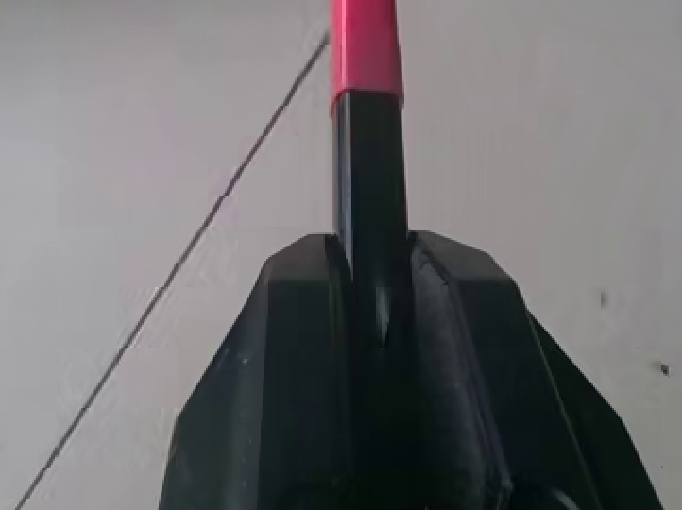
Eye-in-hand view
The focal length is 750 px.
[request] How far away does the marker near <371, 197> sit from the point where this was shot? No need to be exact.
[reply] about 10 centimeters
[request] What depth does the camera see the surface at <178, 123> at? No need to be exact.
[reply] about 20 centimeters
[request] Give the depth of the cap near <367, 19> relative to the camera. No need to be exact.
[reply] about 11 centimeters
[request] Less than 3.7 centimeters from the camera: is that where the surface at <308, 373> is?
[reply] no
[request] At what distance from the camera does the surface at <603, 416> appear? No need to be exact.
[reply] about 7 centimeters
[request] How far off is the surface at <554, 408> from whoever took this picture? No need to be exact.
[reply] about 7 centimeters
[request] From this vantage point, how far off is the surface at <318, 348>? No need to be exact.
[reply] about 7 centimeters
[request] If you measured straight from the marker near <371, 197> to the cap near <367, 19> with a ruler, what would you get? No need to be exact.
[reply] about 3 centimeters
